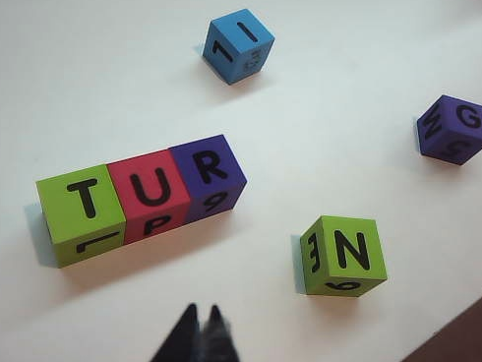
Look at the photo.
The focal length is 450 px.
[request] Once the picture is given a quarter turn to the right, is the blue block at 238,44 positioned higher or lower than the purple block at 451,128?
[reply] higher
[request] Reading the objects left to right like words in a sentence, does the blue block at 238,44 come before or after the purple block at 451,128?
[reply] before
